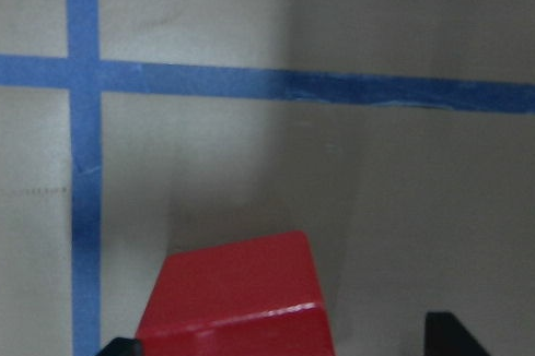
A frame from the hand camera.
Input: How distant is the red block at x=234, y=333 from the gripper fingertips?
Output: 3.6 cm
